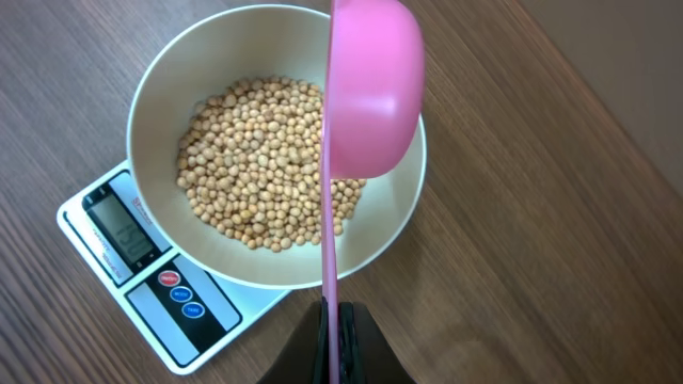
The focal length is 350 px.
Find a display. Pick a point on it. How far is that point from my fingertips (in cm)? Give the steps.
Where the fingertips would meet: at (337, 318), depth: about 9.5 cm
Display: at (133, 245), depth: about 24.6 cm
Ahead = object depth - fingertip depth = 24.6 - 9.5 = 15.1 cm
Right of the fingertips: about -14.6 cm
Down from the fingertips: about 0.4 cm
Distance = sqrt(ahead^2 + right^2 + down^2) = sqrt(15.1^2 + (-14.6)^2 + 0.4^2) = 21.0 cm
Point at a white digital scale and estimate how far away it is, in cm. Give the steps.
Location: (190, 309)
Edge pixels: (103, 176), (235, 338)
Size in pixels = sqrt((235 - 103)^2 + (338 - 176)^2) = 209 px
Actual size: about 15.1 cm
Distance from the camera = focal length * actual size / size in pixels = 350 * 15.1 / 209 = 25.3 cm
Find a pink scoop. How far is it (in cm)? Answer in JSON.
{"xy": [376, 60], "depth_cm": 10.6}
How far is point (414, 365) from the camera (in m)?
0.29
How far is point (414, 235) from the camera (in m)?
0.31
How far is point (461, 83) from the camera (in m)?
0.35
